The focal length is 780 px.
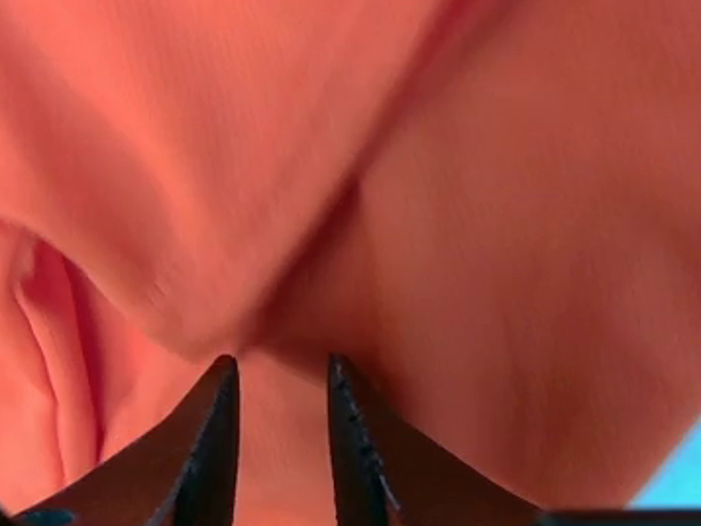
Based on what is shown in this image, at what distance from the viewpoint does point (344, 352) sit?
5.82 inches

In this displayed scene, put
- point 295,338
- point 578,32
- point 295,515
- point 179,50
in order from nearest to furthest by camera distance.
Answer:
point 578,32 → point 179,50 → point 295,338 → point 295,515

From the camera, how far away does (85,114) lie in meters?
0.143

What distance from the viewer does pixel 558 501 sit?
14.5cm

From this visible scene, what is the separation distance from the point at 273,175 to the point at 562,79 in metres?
0.049

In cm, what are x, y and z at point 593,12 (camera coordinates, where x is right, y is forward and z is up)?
(3.3, 10.8, 3.4)

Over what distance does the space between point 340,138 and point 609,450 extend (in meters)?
0.071

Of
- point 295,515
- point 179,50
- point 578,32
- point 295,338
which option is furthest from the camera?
point 295,515

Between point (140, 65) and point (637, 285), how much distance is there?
0.090m

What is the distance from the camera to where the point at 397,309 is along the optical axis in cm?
13.9

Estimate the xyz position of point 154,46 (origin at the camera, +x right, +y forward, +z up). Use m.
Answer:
(-0.034, 0.132, 0.038)

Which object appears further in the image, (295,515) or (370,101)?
(295,515)

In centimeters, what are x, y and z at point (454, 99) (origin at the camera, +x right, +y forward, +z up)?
(1.6, 12.1, 2.5)

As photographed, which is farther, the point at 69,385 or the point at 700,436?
the point at 69,385

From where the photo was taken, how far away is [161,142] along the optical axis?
138mm

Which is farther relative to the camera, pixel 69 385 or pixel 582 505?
pixel 69 385

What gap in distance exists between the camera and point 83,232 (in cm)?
14.9

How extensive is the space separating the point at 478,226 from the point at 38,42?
87mm

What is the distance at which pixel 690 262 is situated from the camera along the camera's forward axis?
0.386 feet

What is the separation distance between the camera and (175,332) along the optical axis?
15.3cm

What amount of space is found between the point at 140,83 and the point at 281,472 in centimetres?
8.6

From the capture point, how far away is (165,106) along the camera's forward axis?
13.5 cm

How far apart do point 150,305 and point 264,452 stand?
0.041 m
